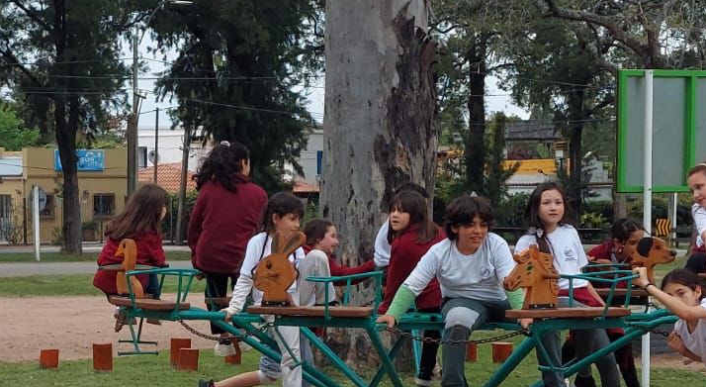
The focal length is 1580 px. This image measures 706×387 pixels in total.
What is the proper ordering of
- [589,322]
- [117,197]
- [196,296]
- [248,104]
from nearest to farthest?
1. [589,322]
2. [196,296]
3. [248,104]
4. [117,197]

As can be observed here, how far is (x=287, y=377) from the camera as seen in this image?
33.5 ft

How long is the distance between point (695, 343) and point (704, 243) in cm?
182

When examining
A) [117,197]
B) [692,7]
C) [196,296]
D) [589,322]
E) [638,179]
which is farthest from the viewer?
[117,197]

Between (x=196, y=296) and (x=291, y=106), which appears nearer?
(x=196, y=296)

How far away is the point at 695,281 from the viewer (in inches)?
300

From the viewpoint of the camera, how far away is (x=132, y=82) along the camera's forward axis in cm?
5162

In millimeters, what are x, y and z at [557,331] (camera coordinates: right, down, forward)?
(1114, 753, 8599)

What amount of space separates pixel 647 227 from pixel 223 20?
40.0 meters

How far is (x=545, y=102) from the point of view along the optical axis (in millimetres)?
57641

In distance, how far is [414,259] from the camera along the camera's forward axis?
990 centimetres

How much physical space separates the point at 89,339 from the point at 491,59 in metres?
31.7

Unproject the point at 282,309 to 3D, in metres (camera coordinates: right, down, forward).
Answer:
(-0.36, 0.60, 8.26)

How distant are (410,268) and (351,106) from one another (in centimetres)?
498

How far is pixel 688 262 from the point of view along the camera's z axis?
31.5ft

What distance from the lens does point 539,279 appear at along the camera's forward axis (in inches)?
323

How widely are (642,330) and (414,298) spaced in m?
1.35

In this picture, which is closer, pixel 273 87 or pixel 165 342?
pixel 165 342

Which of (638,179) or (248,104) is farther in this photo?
(248,104)

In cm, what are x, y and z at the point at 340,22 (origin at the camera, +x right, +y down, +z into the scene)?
(-11, -160, 1485)

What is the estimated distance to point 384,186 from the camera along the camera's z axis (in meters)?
14.7

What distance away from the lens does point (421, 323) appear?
8598 millimetres

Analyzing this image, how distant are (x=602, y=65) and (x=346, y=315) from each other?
32.0m
